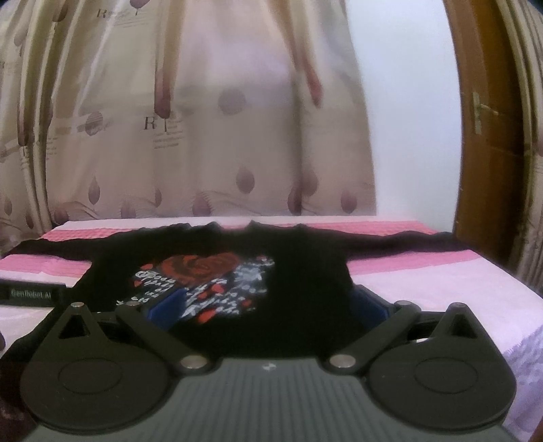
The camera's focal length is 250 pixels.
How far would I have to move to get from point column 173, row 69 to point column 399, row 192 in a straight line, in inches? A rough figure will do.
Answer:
32 inches
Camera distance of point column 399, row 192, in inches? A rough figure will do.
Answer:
31 inches
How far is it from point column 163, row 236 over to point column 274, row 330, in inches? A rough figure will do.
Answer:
15 inches
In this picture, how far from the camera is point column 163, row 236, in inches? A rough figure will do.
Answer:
21 inches
